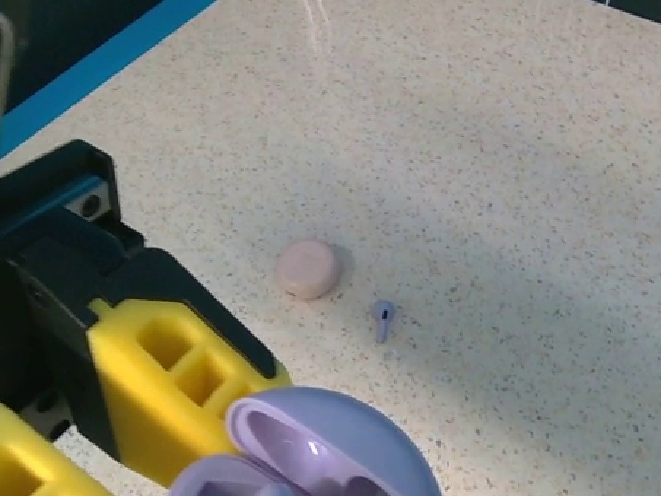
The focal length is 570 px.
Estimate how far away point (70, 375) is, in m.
0.131
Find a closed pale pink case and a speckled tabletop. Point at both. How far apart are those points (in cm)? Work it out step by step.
Closed pale pink case: pixel (308, 269), depth ≈ 43.2 cm
Speckled tabletop: pixel (585, 239), depth ≈ 43.0 cm
Gap in the image plane ≈ 21.1 cm
Depth gap = 43.2 - 43.0 = 0.2 cm
Total distance = sqrt(gap in the image plane^2 + depth gap^2) = sqrt(21.1^2 + 0.2^2) = 21.1 cm
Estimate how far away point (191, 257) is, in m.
0.479
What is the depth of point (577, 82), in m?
0.510
